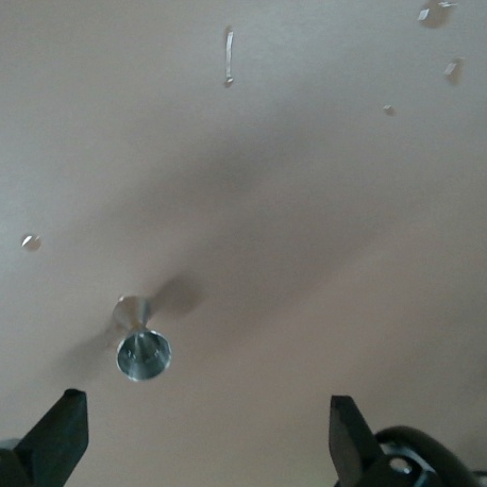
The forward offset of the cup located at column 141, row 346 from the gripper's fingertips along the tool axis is 19.9 cm.
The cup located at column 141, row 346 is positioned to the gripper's left.
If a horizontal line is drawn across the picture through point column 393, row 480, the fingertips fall above it.
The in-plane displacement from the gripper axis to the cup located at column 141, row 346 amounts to 7.3 cm to the left and 3.2 cm down.
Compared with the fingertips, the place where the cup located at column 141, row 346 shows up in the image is higher.
